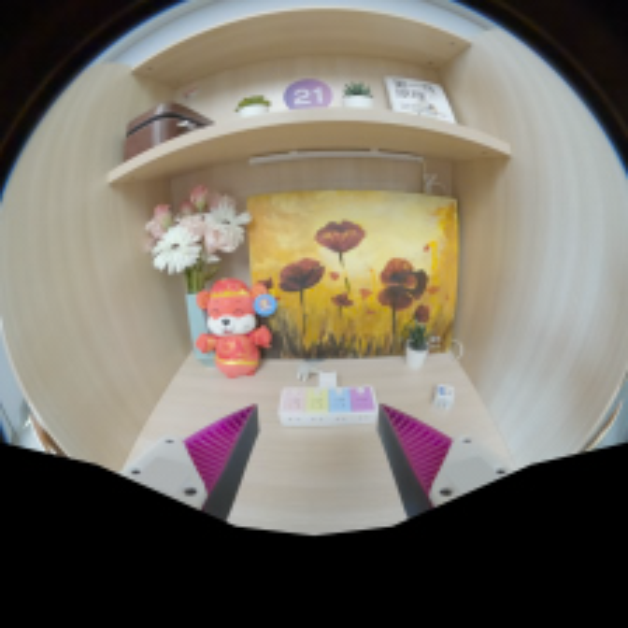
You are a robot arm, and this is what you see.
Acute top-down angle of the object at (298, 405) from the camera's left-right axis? 1°
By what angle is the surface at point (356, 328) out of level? 78°
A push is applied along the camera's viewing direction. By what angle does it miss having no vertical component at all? 27°
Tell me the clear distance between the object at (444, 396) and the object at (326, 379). 0.209 m
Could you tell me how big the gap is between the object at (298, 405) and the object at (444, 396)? 0.131 m
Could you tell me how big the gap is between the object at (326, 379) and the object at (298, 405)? 0.021 m
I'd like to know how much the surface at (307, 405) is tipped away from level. 1°
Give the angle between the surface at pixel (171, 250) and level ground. 36°
